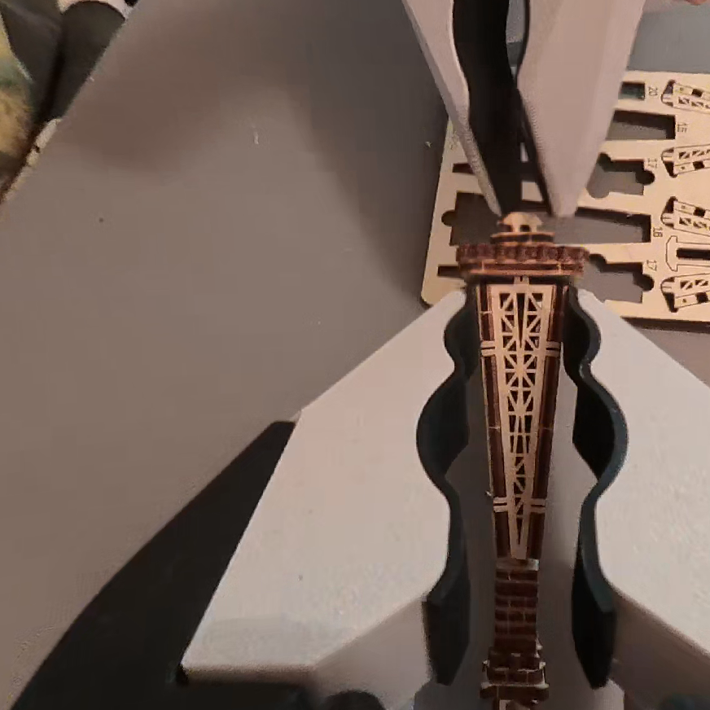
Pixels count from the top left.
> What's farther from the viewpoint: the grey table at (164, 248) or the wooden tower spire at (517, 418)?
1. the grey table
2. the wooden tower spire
1
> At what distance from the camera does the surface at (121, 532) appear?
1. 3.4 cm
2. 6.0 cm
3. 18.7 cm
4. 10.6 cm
3
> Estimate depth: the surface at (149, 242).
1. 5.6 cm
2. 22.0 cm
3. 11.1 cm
2
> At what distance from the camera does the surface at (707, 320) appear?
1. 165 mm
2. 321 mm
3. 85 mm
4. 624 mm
1
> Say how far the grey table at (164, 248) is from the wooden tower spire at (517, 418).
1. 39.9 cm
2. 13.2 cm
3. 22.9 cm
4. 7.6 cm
2
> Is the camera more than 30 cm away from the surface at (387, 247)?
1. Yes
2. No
2
